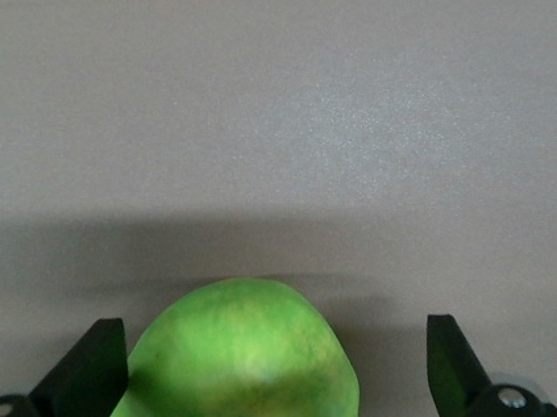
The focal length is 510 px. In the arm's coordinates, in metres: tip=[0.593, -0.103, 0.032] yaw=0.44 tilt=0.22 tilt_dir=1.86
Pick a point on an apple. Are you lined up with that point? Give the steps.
Apple: at (235, 370)
Going straight down, the gripper lands at: (277, 326)
Error right in the picture ≈ -0.012 m
Error up in the picture ≈ -0.007 m
Picture right, in the arm's axes = (cos(yaw), sin(yaw)) = (cos(0.44), sin(0.44)) = (0.905, 0.426)
Picture up, in the arm's axes = (-sin(yaw), cos(yaw)) = (-0.426, 0.905)
Move = error right × picture right + error up × picture up = -0.012 × (0.905, 0.426) + (-0.007) × (-0.426, 0.905) = (-0.008, -0.011) m
Target = tip + move = (0.593, -0.103) + (-0.008, -0.011) = (0.585, -0.114) m
Distance to move = √((-0.008)² + (-0.011)²) = 0.014 m
Lined up (within 0.02 m)? 0.014 < 0.02, so yes
